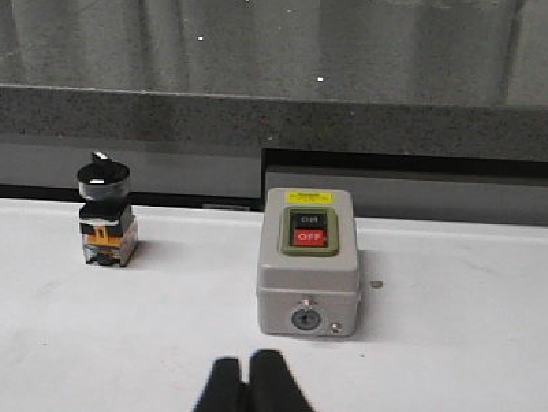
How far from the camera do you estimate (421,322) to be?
1.351 feet

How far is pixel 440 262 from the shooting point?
0.47 m

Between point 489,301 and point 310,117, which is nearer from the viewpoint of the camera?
point 489,301

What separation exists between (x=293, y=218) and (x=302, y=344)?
0.253 feet

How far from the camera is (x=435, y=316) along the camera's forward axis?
41.6 centimetres

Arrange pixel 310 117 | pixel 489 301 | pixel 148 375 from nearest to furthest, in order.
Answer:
pixel 148 375 → pixel 489 301 → pixel 310 117

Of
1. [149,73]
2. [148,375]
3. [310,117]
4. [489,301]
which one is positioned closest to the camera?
[148,375]

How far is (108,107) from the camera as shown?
491 mm

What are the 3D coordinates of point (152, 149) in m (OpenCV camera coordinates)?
(-0.094, -0.043, 0.516)

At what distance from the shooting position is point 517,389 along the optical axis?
36.2 centimetres

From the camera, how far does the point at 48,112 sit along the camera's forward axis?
0.50 meters

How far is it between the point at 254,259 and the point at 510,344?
0.17m

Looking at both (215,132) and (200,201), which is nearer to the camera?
(215,132)

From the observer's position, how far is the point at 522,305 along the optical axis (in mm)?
430

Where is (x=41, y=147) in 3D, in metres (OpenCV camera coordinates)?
(-0.182, -0.046, 0.523)

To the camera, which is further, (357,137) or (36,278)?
(357,137)

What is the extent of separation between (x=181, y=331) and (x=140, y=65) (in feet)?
0.82

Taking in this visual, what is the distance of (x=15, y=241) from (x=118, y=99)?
0.417ft

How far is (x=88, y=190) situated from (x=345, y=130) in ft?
0.61

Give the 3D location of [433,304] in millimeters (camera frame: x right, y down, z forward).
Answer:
(100, 62, 428)

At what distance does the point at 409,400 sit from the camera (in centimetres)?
35.2

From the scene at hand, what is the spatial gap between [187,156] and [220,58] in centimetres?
10.2

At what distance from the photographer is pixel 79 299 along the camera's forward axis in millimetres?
421
